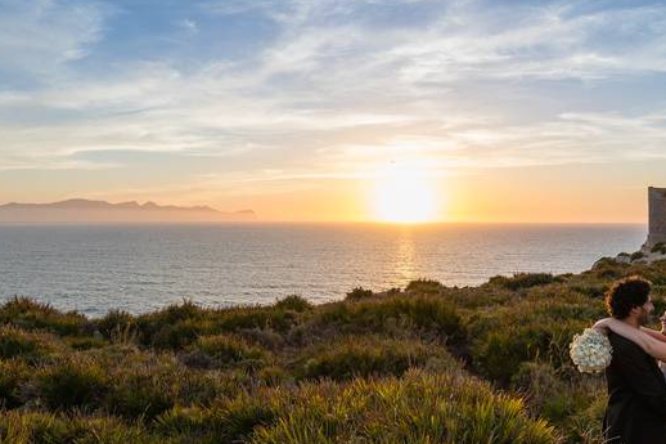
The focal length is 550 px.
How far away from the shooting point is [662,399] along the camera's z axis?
5.41 meters

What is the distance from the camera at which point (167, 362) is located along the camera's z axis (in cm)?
1011

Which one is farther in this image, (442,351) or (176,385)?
(442,351)

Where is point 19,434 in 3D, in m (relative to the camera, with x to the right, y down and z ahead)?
(-3.34, 2.28, 5.91)

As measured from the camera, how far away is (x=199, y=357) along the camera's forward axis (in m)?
11.4

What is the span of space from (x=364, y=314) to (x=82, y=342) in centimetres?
677

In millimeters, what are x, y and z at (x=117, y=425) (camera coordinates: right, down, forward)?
(-2564, 2431, 6583)

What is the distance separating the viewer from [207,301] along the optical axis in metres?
44.7

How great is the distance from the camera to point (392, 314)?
14.2 meters

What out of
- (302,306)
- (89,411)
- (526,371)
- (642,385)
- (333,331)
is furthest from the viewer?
(302,306)

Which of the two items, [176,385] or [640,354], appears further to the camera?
[176,385]

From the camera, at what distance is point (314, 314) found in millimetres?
15369

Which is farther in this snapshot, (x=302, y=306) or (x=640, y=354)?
(x=302, y=306)

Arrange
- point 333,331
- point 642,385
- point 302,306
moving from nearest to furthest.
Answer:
point 642,385, point 333,331, point 302,306

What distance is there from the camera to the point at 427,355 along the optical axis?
1026cm

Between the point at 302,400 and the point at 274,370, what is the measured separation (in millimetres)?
3222

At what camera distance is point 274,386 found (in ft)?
27.4

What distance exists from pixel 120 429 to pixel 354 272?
69.7 meters

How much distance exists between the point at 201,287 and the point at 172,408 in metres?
50.2

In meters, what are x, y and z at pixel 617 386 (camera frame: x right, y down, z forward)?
(3.04, 1.77, 5.89)

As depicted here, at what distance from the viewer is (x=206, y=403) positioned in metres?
7.70

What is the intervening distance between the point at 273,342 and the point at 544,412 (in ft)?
22.9

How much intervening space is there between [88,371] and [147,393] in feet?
4.04
